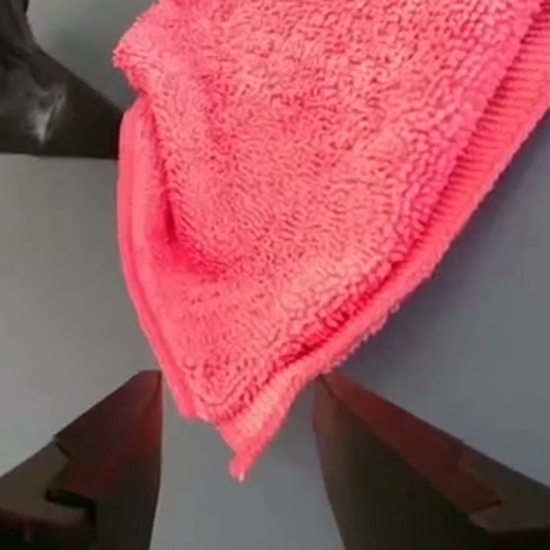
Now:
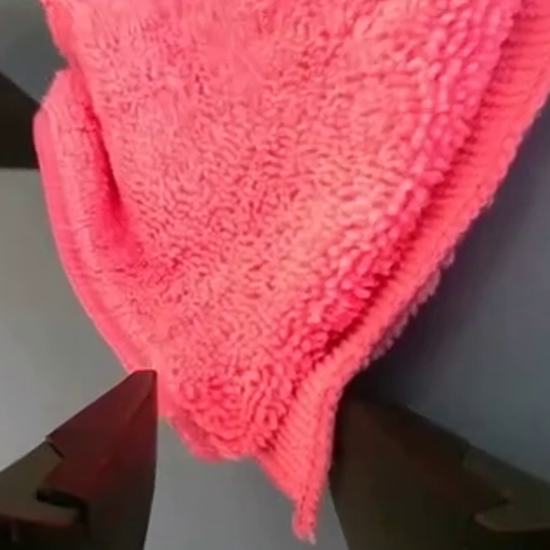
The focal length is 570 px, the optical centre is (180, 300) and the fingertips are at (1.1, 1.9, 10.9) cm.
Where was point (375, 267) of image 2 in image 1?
[344, 306]
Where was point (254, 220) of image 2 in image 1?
[268, 267]
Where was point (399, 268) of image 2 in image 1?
[361, 310]
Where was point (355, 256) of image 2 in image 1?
[333, 295]
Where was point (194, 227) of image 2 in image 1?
[221, 265]
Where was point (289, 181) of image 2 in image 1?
[299, 244]
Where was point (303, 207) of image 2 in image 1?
[306, 261]
